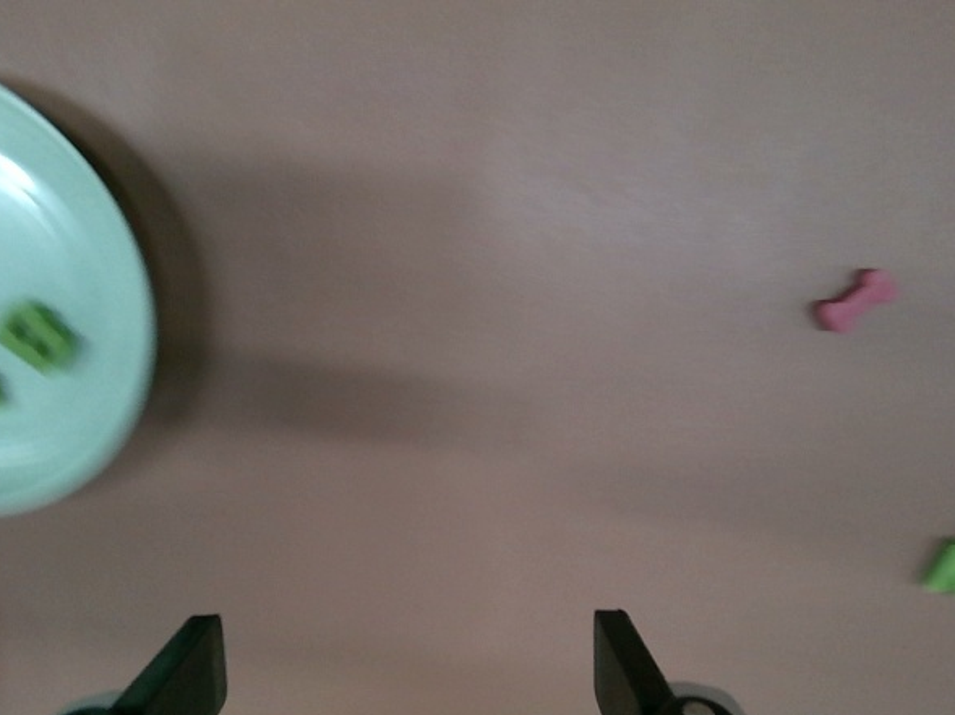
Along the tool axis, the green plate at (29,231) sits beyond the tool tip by 13.1 centimetres.
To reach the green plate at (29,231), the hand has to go left.
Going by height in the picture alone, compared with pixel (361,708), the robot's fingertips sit higher.
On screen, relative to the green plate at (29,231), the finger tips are lower.
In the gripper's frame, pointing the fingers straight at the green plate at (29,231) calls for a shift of 17.7 centimetres left and 11.8 centimetres up.
